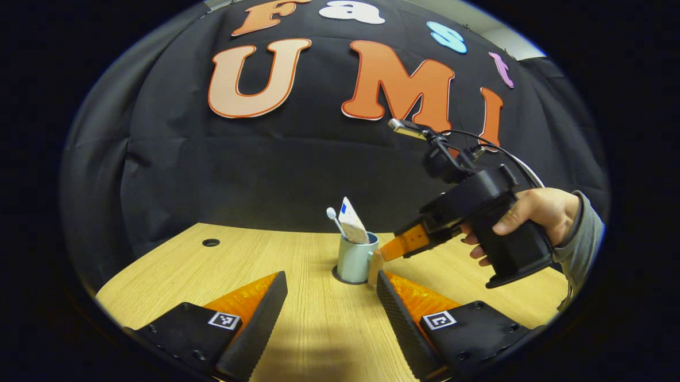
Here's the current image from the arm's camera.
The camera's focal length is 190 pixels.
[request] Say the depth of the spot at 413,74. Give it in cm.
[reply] Its depth is about 42.7 cm.
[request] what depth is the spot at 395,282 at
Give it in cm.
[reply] 11.9 cm.
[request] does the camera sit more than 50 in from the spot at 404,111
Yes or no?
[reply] No.
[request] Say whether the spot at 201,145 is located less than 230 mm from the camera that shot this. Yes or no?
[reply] No.
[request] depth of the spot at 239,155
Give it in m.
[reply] 0.460 m, roughly.
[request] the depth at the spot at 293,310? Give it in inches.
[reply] 10.0 in, roughly.
